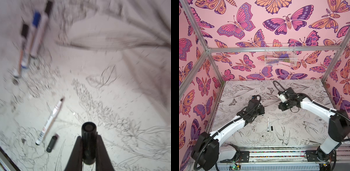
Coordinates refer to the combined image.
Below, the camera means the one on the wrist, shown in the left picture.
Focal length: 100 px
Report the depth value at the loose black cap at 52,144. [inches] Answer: About 9 in from the camera.
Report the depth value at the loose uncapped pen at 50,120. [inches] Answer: About 9 in from the camera.
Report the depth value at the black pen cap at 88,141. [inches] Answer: About 3 in from the camera.
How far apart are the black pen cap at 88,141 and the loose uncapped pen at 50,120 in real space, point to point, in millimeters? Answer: Somewhere around 171 mm.
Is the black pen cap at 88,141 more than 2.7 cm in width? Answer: No
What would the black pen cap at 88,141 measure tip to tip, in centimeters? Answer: Maybe 4 cm.
